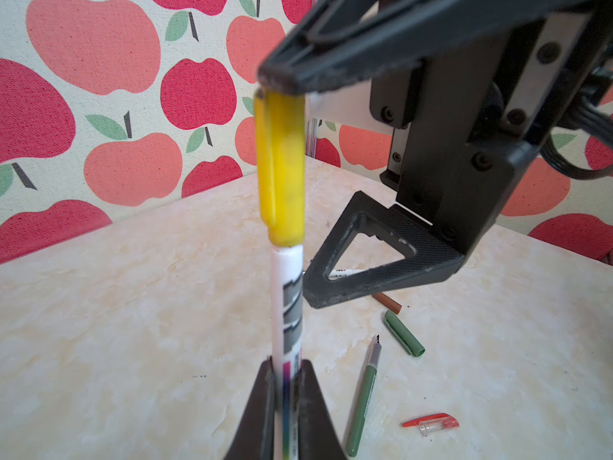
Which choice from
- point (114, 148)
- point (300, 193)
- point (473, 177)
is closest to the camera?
point (300, 193)

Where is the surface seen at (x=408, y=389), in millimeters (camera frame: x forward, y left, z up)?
(285, -105, -156)

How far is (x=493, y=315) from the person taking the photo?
0.377 m

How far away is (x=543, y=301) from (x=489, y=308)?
90 mm

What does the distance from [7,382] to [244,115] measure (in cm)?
61.9

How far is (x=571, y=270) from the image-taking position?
0.472 m

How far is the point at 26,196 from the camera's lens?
383mm

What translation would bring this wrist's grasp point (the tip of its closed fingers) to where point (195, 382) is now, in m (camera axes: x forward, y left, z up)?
(0.168, 0.107, -0.100)

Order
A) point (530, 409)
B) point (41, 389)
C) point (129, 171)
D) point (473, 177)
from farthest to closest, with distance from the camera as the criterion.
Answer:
point (129, 171)
point (530, 409)
point (41, 389)
point (473, 177)

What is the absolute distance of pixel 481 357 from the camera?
12.76 inches

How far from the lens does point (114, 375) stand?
0.847 feet

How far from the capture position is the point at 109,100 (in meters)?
0.429

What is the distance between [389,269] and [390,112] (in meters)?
0.072

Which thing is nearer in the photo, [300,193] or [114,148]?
[300,193]

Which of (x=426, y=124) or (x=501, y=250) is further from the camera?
(x=501, y=250)

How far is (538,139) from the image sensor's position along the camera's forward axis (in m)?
0.107

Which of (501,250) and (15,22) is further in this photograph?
(501,250)

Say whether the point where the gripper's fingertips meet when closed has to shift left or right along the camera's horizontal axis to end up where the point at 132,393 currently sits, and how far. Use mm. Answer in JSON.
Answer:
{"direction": "left", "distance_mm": 166}

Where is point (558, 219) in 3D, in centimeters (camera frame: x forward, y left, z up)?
(56.7, -50.5, 2.0)

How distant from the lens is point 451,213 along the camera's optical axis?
13.1 centimetres

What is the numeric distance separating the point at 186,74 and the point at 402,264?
1.916ft

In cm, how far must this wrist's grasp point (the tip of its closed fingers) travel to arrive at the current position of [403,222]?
10.2

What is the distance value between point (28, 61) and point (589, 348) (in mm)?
836

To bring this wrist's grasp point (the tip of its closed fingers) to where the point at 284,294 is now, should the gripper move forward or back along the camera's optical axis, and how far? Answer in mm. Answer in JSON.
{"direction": "back", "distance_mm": 17}

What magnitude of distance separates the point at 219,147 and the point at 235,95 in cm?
12.7

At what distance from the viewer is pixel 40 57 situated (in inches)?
13.60

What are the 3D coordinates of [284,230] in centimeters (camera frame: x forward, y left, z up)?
(7.0, 0.6, 0.0)
